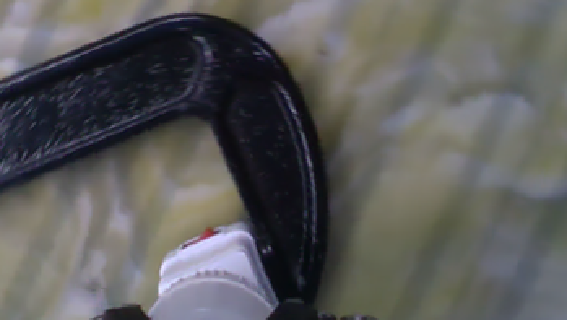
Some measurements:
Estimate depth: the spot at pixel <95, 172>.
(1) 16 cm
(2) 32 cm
2

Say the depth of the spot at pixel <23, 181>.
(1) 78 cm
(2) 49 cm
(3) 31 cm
3

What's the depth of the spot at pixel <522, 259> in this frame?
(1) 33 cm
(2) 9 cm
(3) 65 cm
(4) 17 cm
1

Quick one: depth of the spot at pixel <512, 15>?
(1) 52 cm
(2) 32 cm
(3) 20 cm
2

